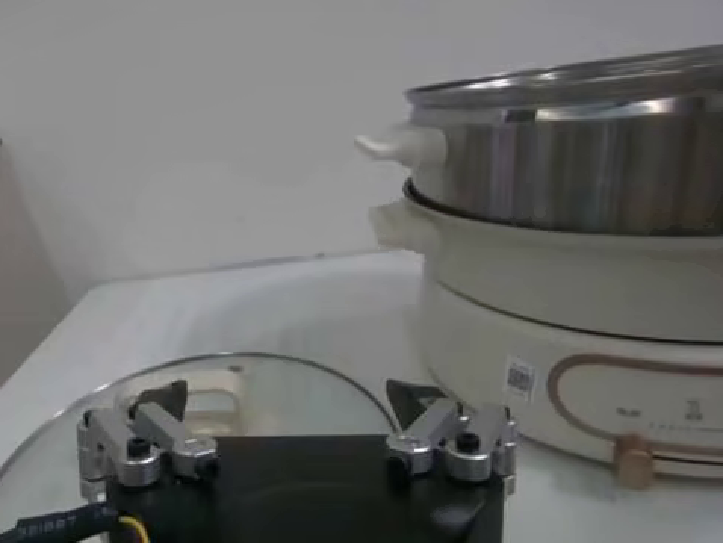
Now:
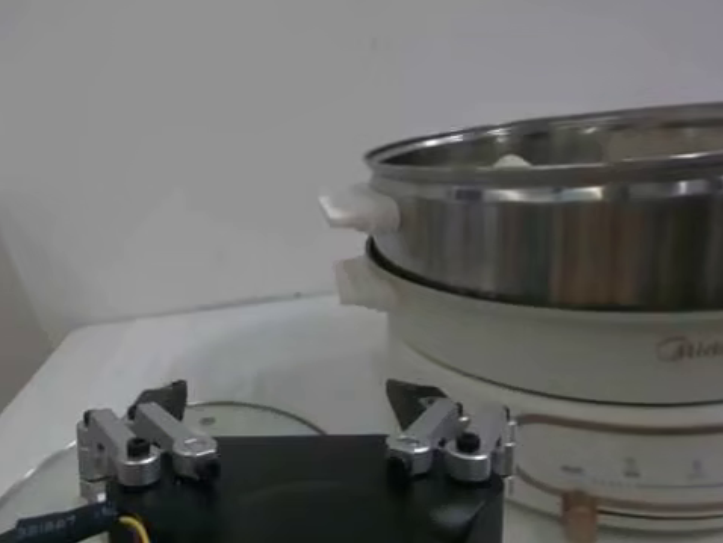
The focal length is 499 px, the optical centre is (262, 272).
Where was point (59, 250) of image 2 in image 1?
[79, 205]
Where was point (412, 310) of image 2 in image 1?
[456, 249]
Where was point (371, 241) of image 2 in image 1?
[410, 183]
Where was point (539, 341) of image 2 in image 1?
[599, 274]
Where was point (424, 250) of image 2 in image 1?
[474, 182]
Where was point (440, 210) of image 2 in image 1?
[490, 136]
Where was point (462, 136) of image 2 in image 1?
[507, 81]
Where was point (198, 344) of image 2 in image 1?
[221, 300]
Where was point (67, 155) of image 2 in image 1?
[88, 106]
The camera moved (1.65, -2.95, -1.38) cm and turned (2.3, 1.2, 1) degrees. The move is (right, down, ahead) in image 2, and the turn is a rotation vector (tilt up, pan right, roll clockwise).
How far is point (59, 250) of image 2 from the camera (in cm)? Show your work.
In image 1: (79, 205)
Lens distortion: small
With the camera's turn undone = (79, 205) rotated by (-2.3, -1.2, -1) degrees = (67, 228)
Parallax in y = 228 - 250 = -22 px
Pixels from centre = 228 - 272 = -44 px
Depth = (focal length * move down - pixels from centre * move ahead) / parallax = (499 * (-2.95) - (-44) * (-1.38)) / (-22) = (-1472.05 - 60.72) / (-22) = -1532.77 / (-22) = 69.7 cm
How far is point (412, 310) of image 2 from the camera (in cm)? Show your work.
In image 1: (456, 249)
Lens distortion: small
With the camera's turn undone = (456, 249) rotated by (-2.3, -1.2, -1) degrees = (444, 266)
Parallax in y = 266 - 310 = -44 px
Pixels from centre = 266 - 272 = -6 px
Depth = (focal length * move down - pixels from centre * move ahead) / parallax = (499 * (-2.95) - (-6) * (-1.38)) / (-44) = (-1472.05 - 8.28) / (-44) = -1480.33 / (-44) = 33.6 cm
